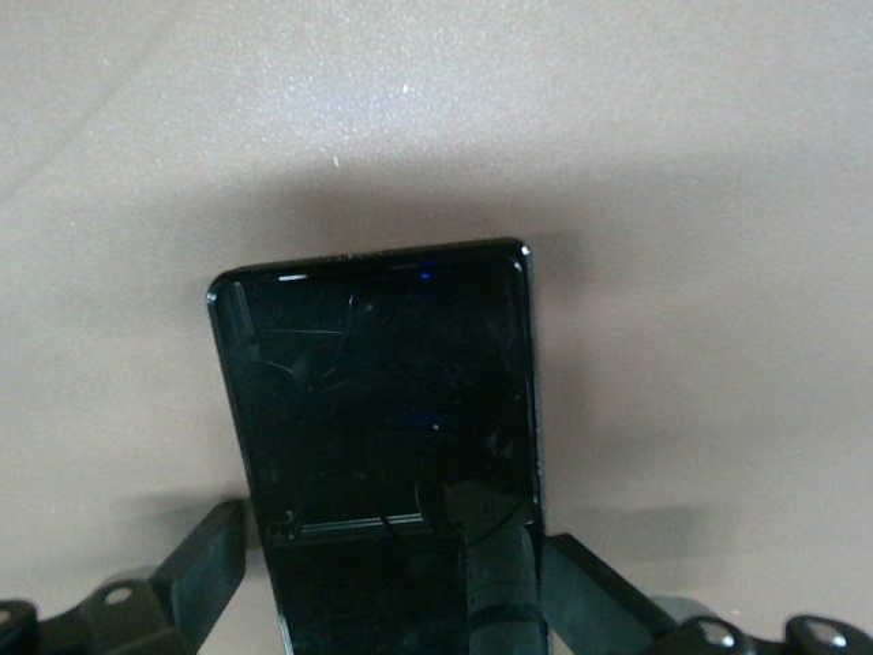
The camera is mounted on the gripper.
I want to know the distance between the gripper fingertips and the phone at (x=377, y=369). 69 mm.
